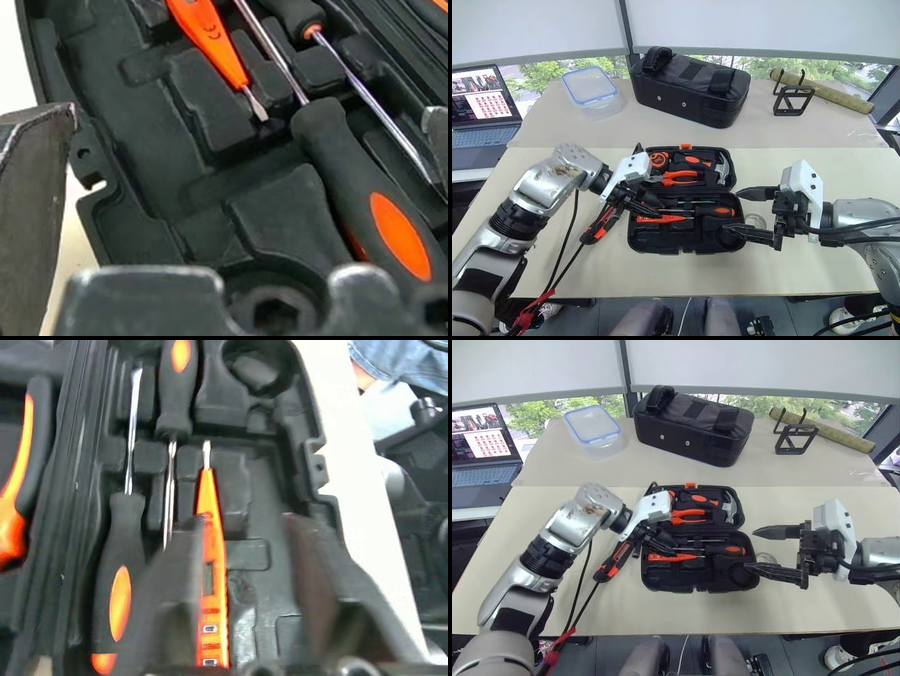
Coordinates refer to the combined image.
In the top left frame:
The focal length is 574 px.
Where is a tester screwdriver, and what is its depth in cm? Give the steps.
Location: (192, 5)
Opposite edges: (189, 39), (222, 20)
Span in pixels = sqrt((222 - 189)**2 + (39 - 20)**2) = 38 px
True span ~ 1.7 cm
Distance = focal length * true span / span in pixels = 574 * 1.7 / 38 = 25.7 cm
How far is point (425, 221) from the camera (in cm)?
19.9
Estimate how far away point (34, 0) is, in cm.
27.2
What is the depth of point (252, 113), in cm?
22.7
